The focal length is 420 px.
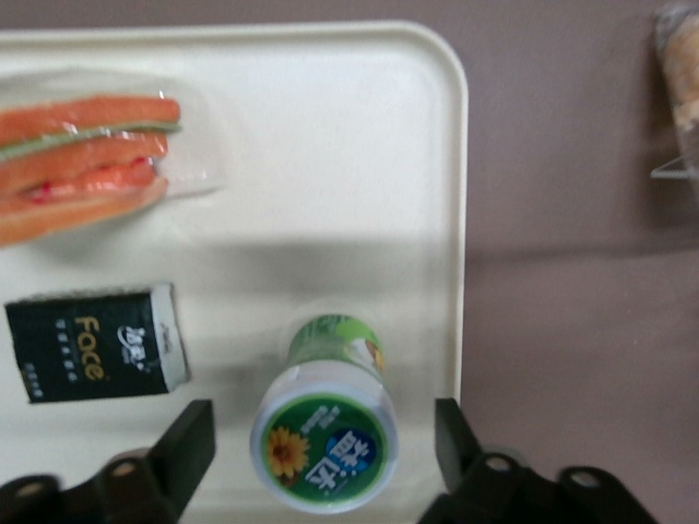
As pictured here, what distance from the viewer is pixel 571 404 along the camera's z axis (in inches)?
9.32

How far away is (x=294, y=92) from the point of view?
0.206m

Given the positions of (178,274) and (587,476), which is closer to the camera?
(587,476)

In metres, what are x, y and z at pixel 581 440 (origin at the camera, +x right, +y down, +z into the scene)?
(0.131, 0.103, 0.241)

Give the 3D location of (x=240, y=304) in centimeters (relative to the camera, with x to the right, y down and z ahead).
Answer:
(-6.1, 2.2, 22.6)

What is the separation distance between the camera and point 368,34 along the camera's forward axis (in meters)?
0.198

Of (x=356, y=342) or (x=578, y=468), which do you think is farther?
(x=356, y=342)

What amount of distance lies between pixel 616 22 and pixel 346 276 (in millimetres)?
179

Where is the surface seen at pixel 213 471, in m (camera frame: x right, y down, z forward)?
(-0.082, 0.122, 0.244)

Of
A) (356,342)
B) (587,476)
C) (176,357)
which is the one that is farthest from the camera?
(176,357)

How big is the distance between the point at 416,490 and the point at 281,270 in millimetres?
151

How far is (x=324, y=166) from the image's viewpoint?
0.697 feet

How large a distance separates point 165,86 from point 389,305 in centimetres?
15.7

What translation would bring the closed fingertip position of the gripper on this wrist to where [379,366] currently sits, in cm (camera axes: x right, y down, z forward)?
(2.2, -0.2, 5.3)

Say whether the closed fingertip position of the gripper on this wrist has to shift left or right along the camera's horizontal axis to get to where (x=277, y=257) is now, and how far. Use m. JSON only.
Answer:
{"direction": "left", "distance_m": 0.030}

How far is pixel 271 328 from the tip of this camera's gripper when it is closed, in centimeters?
8.3

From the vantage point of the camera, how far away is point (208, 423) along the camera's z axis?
0.137 meters

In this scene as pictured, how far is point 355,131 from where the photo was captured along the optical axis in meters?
0.209

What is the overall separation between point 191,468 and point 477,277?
161 millimetres

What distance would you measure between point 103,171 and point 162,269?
0.209ft

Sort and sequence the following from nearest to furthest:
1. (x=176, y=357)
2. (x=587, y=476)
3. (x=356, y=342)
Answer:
(x=587, y=476) → (x=356, y=342) → (x=176, y=357)

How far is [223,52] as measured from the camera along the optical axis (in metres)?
0.202

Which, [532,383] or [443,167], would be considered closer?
[443,167]

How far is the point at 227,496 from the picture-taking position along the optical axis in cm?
24.7

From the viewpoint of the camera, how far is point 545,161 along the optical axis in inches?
8.34

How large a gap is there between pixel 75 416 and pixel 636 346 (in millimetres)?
318

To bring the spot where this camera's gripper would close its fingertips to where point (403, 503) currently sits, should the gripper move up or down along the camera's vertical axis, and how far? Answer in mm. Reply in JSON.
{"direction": "down", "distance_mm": 89}
